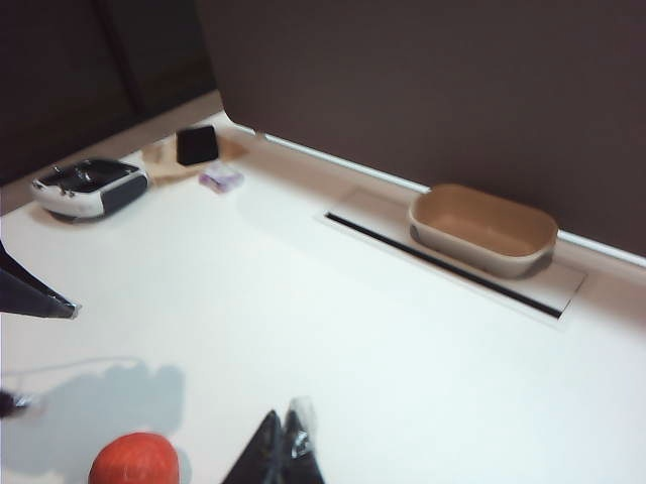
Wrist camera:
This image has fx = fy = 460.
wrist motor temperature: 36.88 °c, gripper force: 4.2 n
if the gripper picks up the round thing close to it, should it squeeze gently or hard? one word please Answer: gently
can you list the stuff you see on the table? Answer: red round object, tan container, white and black device, black square thing, small purplish packet
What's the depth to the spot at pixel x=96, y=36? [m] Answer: 2.8 meters.
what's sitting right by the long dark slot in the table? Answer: a tan oblong container
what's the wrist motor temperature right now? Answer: 36.88 °c
